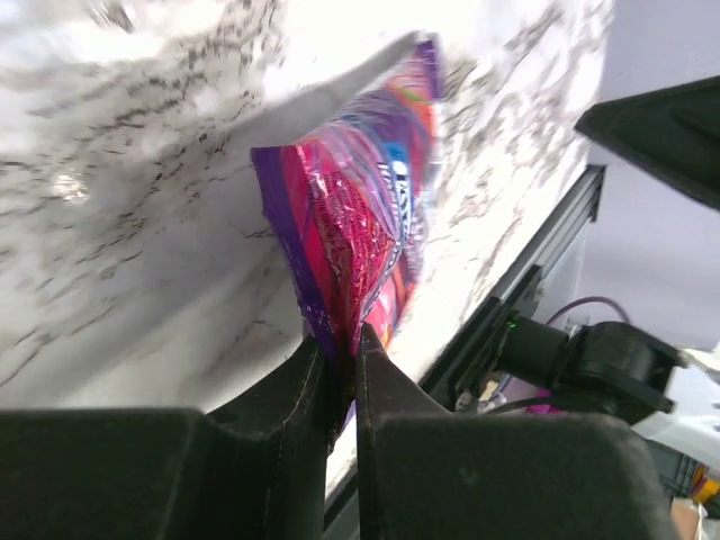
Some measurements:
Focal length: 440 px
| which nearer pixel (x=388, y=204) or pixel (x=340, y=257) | pixel (x=340, y=257) |
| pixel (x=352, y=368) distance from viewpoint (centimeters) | 10 |
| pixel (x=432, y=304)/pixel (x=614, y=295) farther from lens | pixel (x=614, y=295) |
